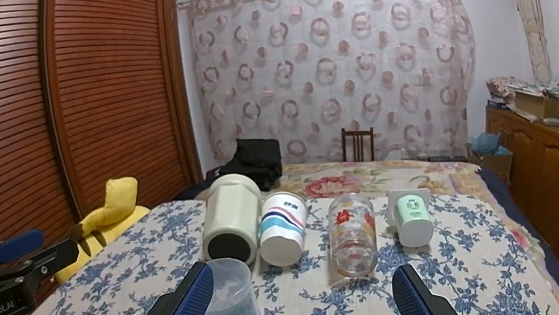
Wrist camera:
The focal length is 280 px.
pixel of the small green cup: (413, 220)
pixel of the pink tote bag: not in frame
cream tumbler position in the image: (229, 220)
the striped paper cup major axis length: 10.3 cm
